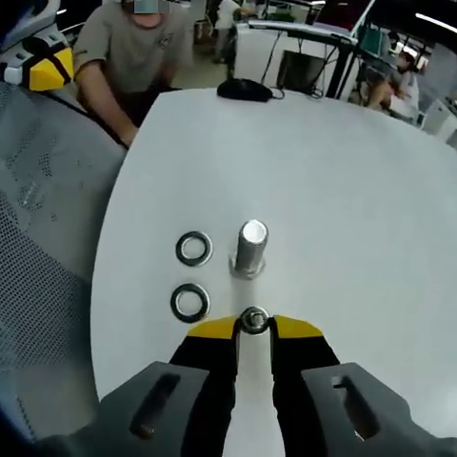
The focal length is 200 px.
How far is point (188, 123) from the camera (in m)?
0.291
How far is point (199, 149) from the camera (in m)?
0.257
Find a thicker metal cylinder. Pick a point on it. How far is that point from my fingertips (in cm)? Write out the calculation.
Where the fingertips would meet: pixel (264, 311), depth ≈ 12.8 cm
Thicker metal cylinder: pixel (254, 232), depth ≈ 12.6 cm
Forward = object depth − fingertip depth = 12.6 − 12.8 = -0.2 cm
Right of the fingertips ≈ -0.7 cm
Down from the fingertips ≈ -5.3 cm
Distance = √(forward² + right² + down²) = √((-0.2)² + (-0.7)² + (-5.3)²) = 5.3 cm
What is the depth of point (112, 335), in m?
0.137
